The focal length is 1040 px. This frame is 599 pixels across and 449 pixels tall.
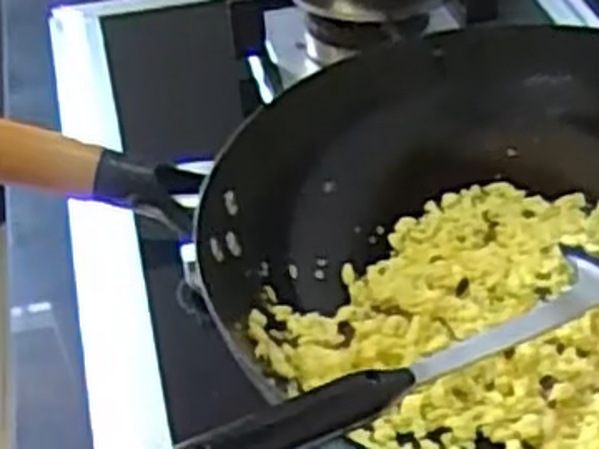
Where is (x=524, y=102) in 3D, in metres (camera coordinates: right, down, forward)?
(0.129, -0.070, 0.591)

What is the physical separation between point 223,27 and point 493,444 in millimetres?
519

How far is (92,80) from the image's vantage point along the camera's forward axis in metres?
0.991

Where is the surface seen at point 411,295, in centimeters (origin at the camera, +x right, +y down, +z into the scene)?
(6.0, 3.8, 54.8)

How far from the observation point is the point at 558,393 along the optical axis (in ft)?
1.641

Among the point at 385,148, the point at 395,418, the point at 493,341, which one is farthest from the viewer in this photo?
the point at 385,148

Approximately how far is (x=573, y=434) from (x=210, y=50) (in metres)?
0.549

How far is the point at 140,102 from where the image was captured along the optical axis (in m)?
0.985

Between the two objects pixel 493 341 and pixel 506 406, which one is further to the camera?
pixel 506 406

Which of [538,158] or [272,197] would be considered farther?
[538,158]

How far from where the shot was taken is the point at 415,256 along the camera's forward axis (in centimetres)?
58.4

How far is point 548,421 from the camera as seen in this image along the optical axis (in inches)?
19.46

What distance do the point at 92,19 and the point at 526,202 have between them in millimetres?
464

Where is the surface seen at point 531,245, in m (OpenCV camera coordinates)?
(0.131, 0.012, 0.579)

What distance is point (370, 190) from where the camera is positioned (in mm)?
612

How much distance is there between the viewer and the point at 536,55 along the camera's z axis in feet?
1.858

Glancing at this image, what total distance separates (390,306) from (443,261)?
4.5 centimetres

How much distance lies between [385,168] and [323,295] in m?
0.081

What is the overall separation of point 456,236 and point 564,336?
94 millimetres

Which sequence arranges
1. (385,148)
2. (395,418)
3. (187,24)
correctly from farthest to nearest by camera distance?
1. (187,24)
2. (385,148)
3. (395,418)

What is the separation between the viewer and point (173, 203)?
0.499 m

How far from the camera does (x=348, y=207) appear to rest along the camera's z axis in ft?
2.048
